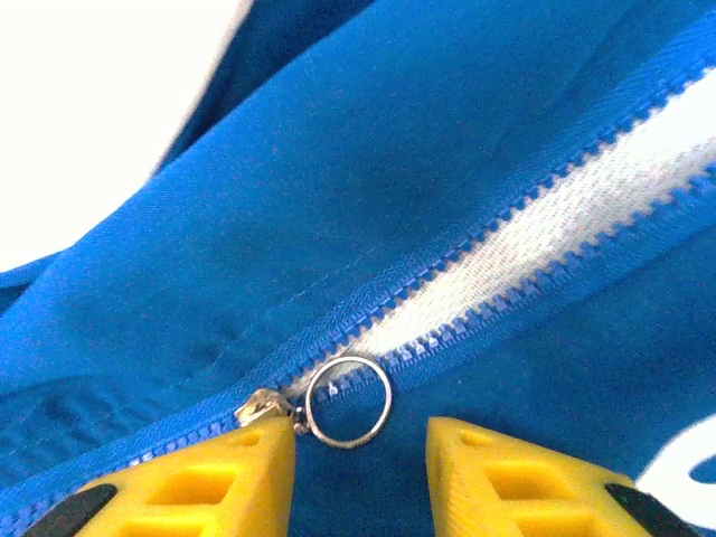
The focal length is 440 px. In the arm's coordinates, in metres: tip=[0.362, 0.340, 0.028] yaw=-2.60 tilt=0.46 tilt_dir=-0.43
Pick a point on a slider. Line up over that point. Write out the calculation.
Slider: at (265, 407)
Spot straight below the gripper: (365, 432)
Error right in the picture ≈ -0.021 m
Error up in the picture ≈ 0.007 m
Picture right, in the arm's axes = (cos(yaw), sin(yaw)) = (cos(-2.60), sin(-2.60)) = (-0.857, -0.516)
Picture up, in the arm's axes = (-sin(yaw), cos(yaw)) = (0.516, -0.857)
Move = error right × picture right + error up × picture up = -0.021 × (-0.857, -0.516) + 0.007 × (0.516, -0.857) = (0.022, 0.005) m
Target = tip + move = (0.362, 0.340) + (0.022, 0.005) = (0.384, 0.345) m
Distance to move = √(0.022² + 0.005²) = 0.023 m
Lined up to begin with (within 0.02 m)? 0.023 ≥ 0.02, so no
